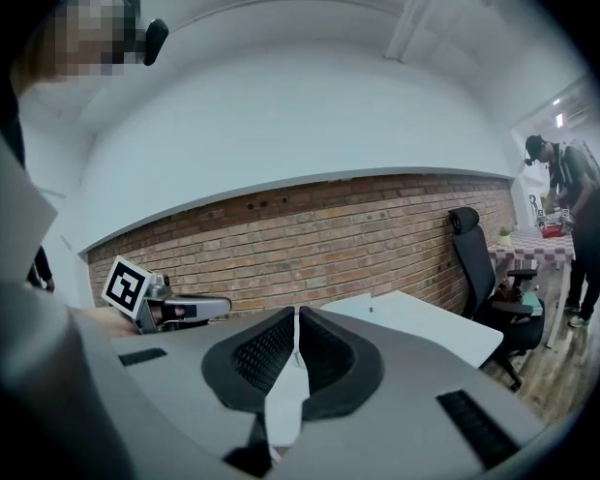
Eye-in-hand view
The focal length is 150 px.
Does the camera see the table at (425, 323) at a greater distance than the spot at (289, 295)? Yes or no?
No.

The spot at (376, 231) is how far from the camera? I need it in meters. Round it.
About 0.76 m.

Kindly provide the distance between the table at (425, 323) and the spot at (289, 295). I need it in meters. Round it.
About 0.61 m, straight-line.

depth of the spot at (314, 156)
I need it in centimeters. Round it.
I'd estimate 64 cm.

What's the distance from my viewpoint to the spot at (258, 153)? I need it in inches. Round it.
Estimated at 25 in.

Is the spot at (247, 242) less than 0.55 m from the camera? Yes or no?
No.

